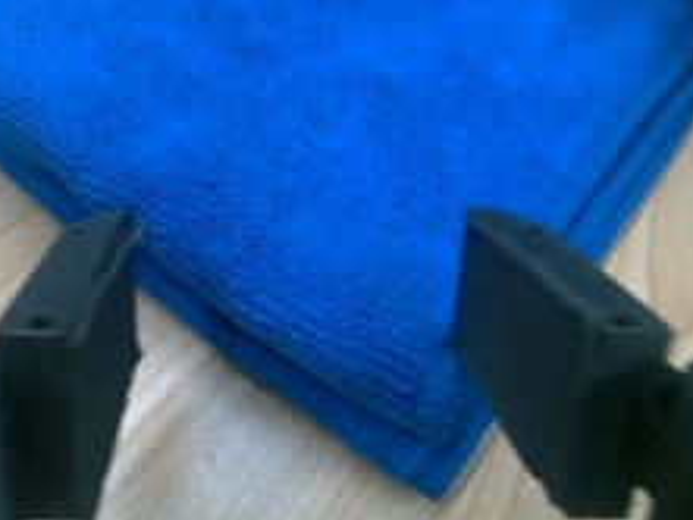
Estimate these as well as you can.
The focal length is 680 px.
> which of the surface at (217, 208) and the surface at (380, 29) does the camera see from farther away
surface at (380, 29)
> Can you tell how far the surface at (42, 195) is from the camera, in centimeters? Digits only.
14.3
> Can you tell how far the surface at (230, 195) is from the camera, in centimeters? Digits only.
13.3
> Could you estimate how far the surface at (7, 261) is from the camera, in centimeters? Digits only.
13.8
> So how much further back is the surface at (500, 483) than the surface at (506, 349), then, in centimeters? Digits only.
4.0
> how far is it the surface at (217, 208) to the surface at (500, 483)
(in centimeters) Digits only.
7.2
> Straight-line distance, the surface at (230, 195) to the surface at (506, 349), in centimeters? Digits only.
6.5
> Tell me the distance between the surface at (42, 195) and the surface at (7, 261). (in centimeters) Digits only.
1.6
